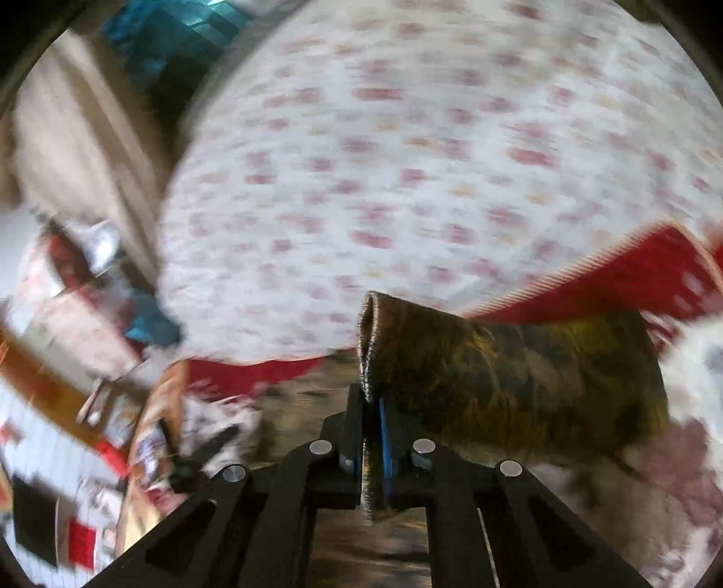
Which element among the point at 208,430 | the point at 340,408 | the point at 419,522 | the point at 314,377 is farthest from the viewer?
the point at 208,430

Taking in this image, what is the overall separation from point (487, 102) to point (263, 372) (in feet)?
2.259

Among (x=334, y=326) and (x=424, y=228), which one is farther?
(x=334, y=326)

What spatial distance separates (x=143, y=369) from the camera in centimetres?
106.4

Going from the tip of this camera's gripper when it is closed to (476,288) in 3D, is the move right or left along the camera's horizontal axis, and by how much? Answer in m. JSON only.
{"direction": "right", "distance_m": 0.156}

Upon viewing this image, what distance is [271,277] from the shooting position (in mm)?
549

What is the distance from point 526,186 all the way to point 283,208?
39.3 centimetres

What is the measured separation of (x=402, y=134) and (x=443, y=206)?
0.122 m

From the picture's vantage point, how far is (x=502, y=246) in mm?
317

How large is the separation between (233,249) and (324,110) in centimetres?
37.2

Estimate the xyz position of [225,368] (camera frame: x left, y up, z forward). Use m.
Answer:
(0.390, -0.138, 0.715)

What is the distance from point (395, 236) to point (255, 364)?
506mm

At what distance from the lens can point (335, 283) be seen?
471 millimetres

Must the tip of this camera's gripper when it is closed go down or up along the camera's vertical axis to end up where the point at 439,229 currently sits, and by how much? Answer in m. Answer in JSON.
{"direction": "up", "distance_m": 0.159}

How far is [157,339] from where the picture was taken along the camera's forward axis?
994mm

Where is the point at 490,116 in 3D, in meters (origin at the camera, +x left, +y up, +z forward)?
(-0.171, 0.272, 0.270)

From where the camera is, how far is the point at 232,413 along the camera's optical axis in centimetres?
63.6

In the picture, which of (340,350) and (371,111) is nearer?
(371,111)

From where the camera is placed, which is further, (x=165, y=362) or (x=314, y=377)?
(x=165, y=362)

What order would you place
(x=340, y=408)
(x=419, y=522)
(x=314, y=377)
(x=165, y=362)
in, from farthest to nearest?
(x=165, y=362), (x=314, y=377), (x=340, y=408), (x=419, y=522)

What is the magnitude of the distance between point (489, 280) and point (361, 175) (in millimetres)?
240

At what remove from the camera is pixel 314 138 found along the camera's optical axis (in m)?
0.368

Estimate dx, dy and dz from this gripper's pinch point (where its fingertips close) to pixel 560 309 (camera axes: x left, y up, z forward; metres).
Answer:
(-0.236, 0.049, 0.144)

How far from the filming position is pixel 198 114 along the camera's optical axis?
1.416ft

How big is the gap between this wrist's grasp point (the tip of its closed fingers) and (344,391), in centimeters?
29.4

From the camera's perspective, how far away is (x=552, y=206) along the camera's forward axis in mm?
263

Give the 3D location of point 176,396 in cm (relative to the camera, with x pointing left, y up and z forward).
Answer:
(56.3, -23.2, 68.1)
